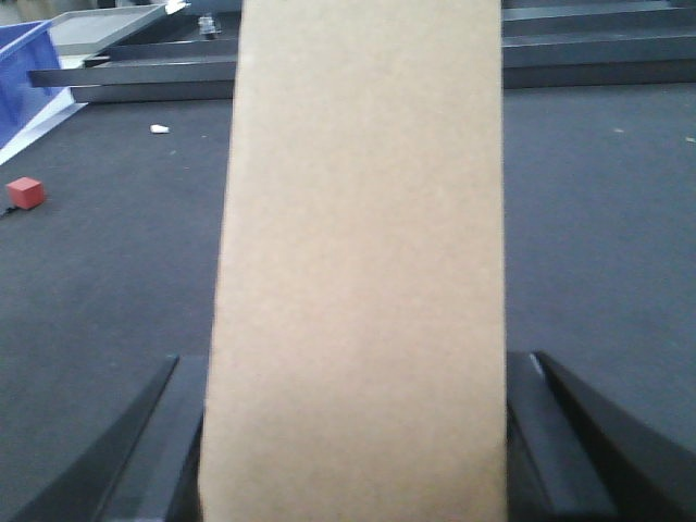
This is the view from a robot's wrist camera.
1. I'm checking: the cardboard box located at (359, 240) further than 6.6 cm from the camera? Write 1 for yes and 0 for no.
1
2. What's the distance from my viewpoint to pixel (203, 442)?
About 8.8 cm.
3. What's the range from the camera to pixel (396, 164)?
About 9.4 cm.
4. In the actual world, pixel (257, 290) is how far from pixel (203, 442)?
About 2.6 cm.
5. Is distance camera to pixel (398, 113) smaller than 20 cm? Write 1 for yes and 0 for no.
1
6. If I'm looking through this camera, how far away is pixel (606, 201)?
About 68.8 cm.
